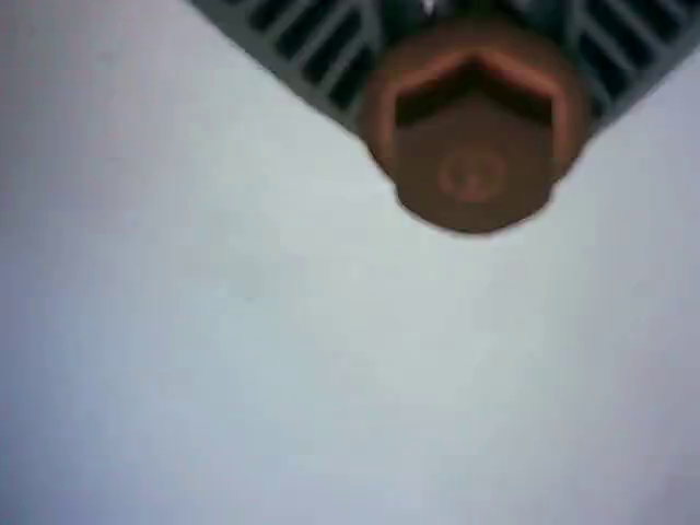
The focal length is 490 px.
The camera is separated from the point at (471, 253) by 27.5 centimetres.
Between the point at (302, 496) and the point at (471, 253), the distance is 16.6 centimetres.
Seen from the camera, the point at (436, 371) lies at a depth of 27.6 centimetres.
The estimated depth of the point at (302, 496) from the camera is 27.8 centimetres.
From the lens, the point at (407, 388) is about 27.7 centimetres away.
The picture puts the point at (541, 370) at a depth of 27.4 centimetres.
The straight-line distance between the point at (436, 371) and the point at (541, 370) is 5.7 centimetres.
